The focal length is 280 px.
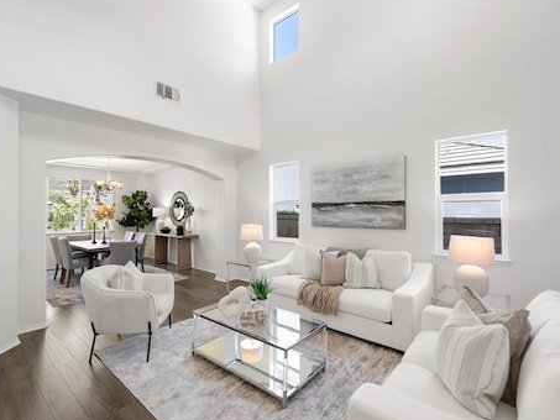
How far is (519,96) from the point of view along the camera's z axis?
2852 mm

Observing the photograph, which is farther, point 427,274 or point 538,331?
point 427,274

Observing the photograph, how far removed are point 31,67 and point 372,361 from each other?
4241mm

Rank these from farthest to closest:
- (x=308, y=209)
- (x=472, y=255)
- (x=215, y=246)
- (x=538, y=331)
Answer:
(x=215, y=246) > (x=308, y=209) > (x=472, y=255) > (x=538, y=331)

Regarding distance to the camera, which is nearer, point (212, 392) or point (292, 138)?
point (212, 392)

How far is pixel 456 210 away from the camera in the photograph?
3.25 metres

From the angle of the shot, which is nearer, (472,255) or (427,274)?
(472,255)

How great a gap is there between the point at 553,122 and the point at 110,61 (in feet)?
15.5

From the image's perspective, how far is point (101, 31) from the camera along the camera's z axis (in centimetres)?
328

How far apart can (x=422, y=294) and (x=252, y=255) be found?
8.94 feet

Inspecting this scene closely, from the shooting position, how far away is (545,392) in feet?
3.07

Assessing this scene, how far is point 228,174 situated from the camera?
540cm

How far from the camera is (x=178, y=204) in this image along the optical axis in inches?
278

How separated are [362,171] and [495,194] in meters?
1.50

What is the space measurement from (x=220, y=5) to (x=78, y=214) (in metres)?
6.06

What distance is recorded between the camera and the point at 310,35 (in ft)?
15.0

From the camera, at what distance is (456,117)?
10.5ft

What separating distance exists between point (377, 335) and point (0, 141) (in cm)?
408

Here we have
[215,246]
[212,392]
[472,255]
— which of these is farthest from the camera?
[215,246]

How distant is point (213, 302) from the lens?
4121 millimetres

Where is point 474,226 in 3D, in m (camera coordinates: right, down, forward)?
(2.20, 0.20, 3.15)

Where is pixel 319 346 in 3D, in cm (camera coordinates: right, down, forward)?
(39, 133, 269)

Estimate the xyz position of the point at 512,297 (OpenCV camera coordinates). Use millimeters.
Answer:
(2422, 912, 2868)
